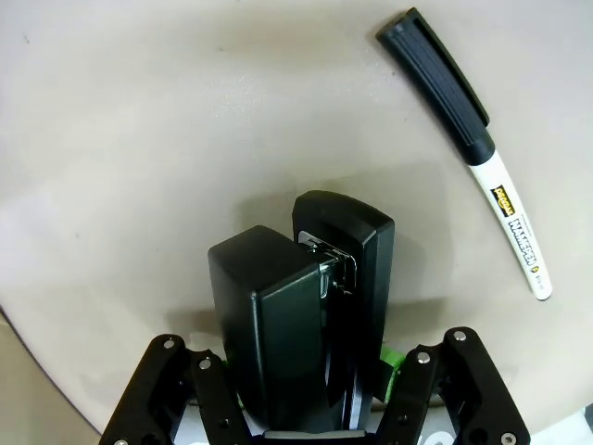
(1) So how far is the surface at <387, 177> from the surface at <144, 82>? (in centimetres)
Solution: 8 centimetres
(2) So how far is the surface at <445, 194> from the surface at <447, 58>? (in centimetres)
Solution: 5 centimetres
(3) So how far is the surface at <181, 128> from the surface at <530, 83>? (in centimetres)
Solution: 12 centimetres
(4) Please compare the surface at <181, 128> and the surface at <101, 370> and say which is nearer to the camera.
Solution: The surface at <181, 128>
